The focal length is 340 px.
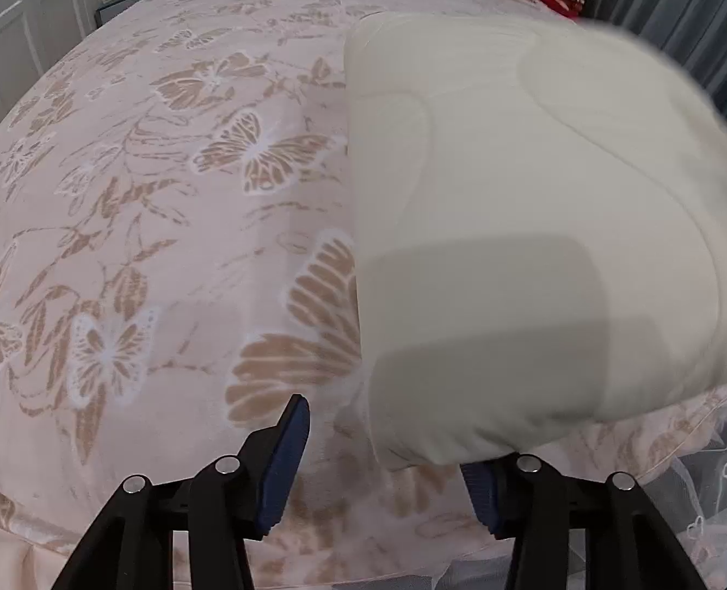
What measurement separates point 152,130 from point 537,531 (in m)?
0.362

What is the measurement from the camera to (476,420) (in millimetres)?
70

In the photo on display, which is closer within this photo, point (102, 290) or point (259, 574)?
point (259, 574)

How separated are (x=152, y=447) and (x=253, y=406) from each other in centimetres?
6.1

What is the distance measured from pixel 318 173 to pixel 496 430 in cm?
20.2

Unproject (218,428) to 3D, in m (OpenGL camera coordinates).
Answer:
(-0.071, -0.063, -0.142)

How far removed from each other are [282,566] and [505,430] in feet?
0.437

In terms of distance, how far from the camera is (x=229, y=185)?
21.1 centimetres

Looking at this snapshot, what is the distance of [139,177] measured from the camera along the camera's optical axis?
0.690ft

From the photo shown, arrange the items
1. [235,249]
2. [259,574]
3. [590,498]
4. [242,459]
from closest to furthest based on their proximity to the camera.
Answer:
[590,498], [242,459], [259,574], [235,249]

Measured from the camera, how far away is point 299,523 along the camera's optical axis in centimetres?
13.0

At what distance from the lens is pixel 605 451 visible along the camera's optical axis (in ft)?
0.512

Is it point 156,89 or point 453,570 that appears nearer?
point 453,570

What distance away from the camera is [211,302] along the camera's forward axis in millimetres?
169

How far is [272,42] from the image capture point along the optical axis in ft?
1.104

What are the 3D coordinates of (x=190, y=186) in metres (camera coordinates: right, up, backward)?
(-0.123, 0.078, -0.208)

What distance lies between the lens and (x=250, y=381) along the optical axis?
154 millimetres

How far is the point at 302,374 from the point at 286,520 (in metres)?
0.073

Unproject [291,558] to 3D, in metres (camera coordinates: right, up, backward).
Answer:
(-0.036, -0.126, -0.122)

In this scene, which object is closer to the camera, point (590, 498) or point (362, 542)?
point (590, 498)

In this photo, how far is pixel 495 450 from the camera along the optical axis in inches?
2.90

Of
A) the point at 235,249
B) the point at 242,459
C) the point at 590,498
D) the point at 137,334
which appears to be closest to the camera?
the point at 590,498

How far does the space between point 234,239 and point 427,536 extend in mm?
197
